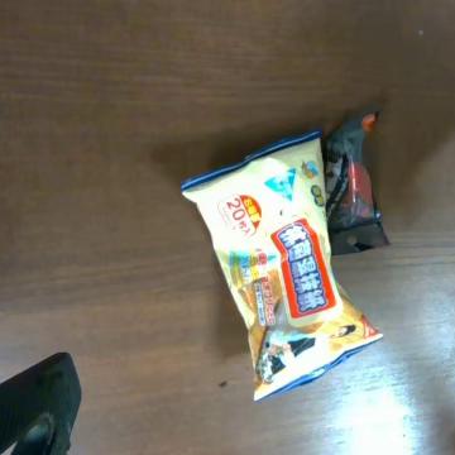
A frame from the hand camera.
1. Q: lateral offset of the snack bag near 258,197 from the end effector's fingertips. Report lengths in centimeters. Number only. Use signs: + is right.
-2.2
2. Q: lateral offset of the crinkled dark wrapper near 353,214 from the end effector's fingertips. Report lengths in centimeters. Number only. Positive means right.
6.5
3. What forward distance along the gripper's pointing direction separates the fingertips from the snack bag near 258,197 in centimeters? Number only.
26.4
4. How far ahead of your fingertips is the crinkled dark wrapper near 353,214, counting only the way the gripper faces in centimeters? Number only.
28.0
